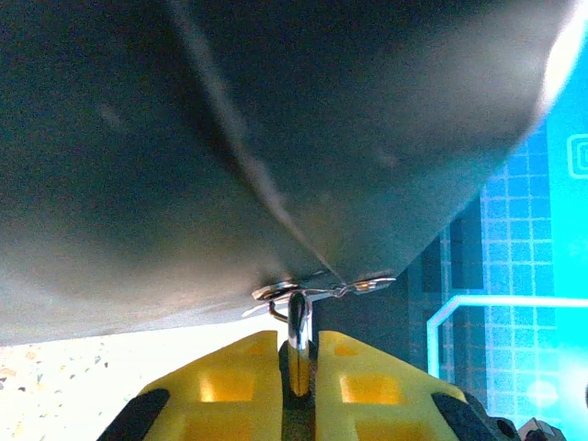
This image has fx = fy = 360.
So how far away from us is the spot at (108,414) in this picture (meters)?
The camera is 0.133 m from the spot at (108,414).

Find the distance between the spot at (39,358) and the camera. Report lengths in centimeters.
10.5 cm, roughly.

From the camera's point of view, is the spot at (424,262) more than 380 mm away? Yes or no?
yes

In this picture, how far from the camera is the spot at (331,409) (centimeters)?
It's roughly 5.7 cm from the lens.

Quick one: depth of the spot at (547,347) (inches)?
Somewhere near 23.0 in.

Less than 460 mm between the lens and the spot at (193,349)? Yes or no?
yes

